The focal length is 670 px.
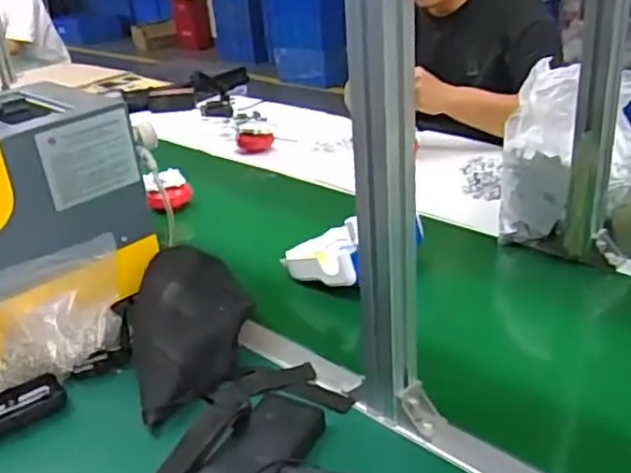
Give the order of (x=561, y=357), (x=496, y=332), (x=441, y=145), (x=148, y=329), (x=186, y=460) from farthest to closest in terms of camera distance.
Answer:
(x=441, y=145) → (x=496, y=332) → (x=561, y=357) → (x=148, y=329) → (x=186, y=460)

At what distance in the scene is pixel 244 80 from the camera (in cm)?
254.1

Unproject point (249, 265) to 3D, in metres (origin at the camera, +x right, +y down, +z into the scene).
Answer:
(-0.151, 0.067, 1.517)

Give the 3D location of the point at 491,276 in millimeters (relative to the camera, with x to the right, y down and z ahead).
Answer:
(299, 68, 1151)

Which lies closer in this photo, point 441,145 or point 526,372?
point 526,372

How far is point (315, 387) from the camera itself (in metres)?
0.760

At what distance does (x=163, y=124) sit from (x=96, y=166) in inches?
32.07

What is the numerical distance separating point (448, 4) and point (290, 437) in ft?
3.624

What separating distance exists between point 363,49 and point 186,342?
1.328 feet

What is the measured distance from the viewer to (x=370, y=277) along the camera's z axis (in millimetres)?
635

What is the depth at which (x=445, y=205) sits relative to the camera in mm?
1192

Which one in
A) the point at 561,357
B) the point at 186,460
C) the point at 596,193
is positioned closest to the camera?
the point at 186,460

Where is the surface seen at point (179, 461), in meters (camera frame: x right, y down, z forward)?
(-0.127, 0.210, 0.623)

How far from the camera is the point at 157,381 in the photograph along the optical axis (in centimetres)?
73.6

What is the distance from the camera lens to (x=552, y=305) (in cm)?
103.9

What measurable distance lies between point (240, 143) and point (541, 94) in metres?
0.677

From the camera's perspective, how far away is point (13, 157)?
30.11 inches

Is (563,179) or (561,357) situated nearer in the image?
(563,179)

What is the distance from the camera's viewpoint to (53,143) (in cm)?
79.5

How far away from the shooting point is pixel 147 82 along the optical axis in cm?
205.7

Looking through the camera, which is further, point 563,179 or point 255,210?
point 255,210

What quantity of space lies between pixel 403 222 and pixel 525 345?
62.6 cm

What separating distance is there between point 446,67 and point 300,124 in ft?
1.161
